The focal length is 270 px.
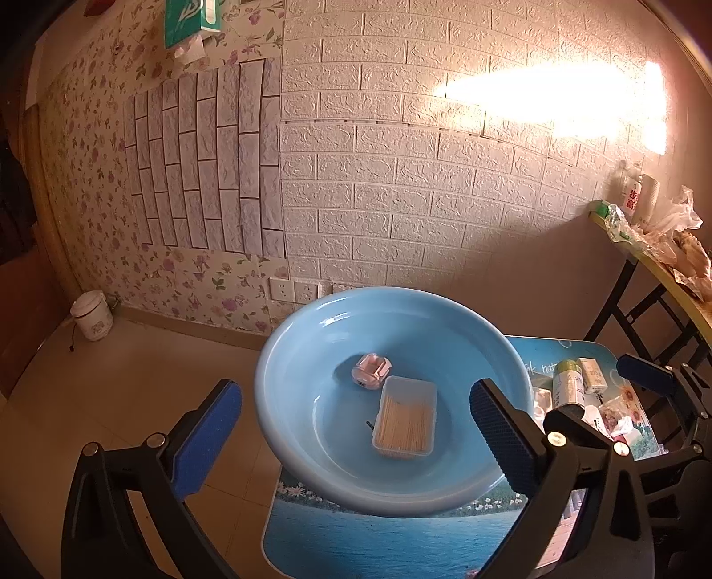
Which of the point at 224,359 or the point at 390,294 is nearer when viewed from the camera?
the point at 390,294

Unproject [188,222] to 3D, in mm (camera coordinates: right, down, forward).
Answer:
(-562, -270, 771)

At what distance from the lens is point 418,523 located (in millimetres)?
190

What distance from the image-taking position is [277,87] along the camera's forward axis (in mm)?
505

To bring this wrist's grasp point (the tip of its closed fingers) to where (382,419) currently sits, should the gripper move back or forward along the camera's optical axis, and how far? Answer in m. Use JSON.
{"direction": "forward", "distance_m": 0.133}

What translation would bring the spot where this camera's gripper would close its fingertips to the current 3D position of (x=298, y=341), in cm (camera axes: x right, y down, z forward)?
(-5.9, 0.6, 15.0)

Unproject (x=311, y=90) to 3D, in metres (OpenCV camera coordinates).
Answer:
(-0.107, -0.509, 0.509)

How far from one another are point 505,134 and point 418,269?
1.487 ft

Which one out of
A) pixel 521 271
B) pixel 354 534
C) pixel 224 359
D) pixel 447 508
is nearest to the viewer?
pixel 447 508

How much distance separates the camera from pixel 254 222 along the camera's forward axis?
29.56 inches

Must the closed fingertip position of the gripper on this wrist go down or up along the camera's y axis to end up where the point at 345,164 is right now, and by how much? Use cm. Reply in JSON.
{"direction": "up", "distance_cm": 37.8}

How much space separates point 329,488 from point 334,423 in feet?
0.438

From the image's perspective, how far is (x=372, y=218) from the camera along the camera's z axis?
0.701 m

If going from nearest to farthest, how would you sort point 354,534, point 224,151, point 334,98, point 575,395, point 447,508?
point 447,508
point 354,534
point 575,395
point 334,98
point 224,151

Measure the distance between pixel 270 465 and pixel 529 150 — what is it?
3.974 feet

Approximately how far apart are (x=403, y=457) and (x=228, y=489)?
2.599ft

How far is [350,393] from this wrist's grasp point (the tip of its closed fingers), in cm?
19.6

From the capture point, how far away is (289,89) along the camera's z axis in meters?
0.508

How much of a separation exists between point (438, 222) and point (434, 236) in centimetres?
4.3

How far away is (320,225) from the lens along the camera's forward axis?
2.405ft

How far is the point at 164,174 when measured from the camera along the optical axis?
0.668 m

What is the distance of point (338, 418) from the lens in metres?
0.285

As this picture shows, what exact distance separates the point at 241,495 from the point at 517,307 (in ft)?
3.600

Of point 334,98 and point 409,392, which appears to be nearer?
point 409,392

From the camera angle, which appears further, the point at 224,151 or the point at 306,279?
the point at 306,279

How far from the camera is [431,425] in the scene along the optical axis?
0.254m

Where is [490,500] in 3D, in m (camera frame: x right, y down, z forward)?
(0.138, 0.204, 0.200)
